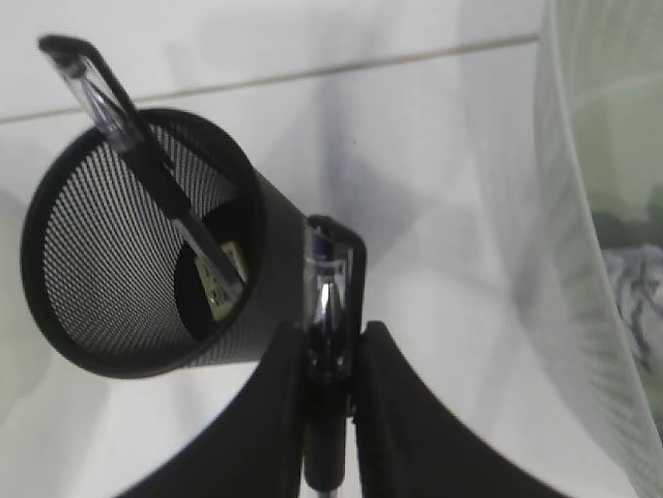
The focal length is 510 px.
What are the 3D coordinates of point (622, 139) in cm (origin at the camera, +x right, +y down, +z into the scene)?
(12.7, -3.9, 22.5)

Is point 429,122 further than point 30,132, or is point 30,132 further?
point 30,132

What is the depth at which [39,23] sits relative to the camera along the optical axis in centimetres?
30.6

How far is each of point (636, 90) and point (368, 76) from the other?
0.400ft

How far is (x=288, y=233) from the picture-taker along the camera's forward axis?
17.7 cm

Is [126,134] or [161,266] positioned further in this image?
[161,266]

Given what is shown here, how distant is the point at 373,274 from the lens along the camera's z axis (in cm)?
24.1

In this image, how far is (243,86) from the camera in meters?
0.27

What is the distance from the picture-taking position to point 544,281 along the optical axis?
0.23 m

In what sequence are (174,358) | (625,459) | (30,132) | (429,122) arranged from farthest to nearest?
(30,132) > (429,122) > (625,459) > (174,358)

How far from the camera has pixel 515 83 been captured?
9.55 inches

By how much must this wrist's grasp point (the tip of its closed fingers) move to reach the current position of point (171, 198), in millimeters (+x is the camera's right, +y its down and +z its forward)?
(-55, -36, 55)

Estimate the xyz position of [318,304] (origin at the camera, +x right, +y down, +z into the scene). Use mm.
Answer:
(-3, 16, 107)

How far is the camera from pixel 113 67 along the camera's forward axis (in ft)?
0.95

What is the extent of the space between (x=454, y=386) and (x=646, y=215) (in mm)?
110

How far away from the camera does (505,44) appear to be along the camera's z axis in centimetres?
24.7

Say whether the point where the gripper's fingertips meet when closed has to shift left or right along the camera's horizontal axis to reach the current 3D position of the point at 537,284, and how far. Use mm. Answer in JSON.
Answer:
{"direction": "right", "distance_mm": 91}

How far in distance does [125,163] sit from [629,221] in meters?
0.20

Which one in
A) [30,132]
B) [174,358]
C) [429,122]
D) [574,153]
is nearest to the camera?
[174,358]

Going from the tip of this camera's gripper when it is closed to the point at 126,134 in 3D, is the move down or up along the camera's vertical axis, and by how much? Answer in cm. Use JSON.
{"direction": "up", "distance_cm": 5.5}

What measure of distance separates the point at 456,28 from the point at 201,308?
7.27 inches

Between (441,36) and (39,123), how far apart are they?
0.23 meters

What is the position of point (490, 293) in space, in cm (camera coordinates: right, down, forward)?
(7.0, 2.9, 22.8)

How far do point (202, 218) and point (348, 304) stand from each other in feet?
0.53

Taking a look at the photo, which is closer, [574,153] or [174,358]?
[174,358]

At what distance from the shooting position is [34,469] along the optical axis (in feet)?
0.85

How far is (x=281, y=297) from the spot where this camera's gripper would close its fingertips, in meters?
0.06
